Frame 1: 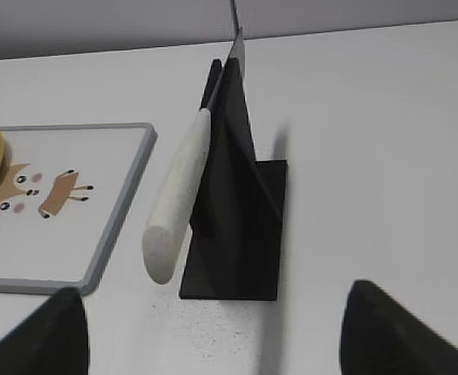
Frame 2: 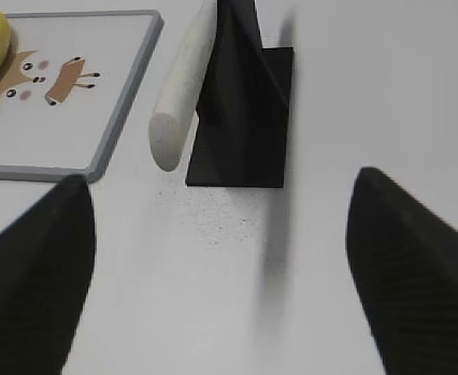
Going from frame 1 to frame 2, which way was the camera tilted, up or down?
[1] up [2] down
[2] down

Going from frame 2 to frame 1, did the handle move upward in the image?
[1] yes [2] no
[2] no

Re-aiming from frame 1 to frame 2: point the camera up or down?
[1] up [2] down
[2] down

